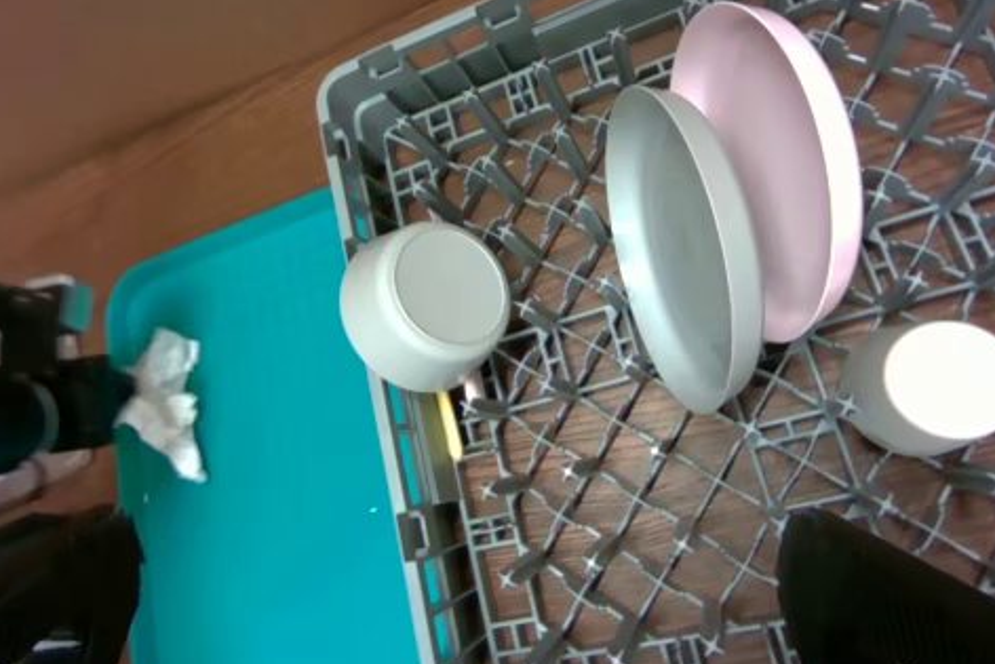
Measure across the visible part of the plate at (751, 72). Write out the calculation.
Actual size ≈ 16.1 cm
Edges: (722, 3), (836, 305)
Apparent size = sqrt((836 - 722)^2 + (305 - 3)^2) = 323 px
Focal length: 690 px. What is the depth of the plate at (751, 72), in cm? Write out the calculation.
Depth = focal length * actual size / apparent size = 690 * 16.1 / 323 = 34.4 cm
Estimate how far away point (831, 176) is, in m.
0.288
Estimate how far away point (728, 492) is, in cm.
44.4
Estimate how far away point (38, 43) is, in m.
0.582
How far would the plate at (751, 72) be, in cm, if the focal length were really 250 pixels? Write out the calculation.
Depth = focal length * actual size / apparent size = 250 * 16.1 / 323 = 12.5 cm
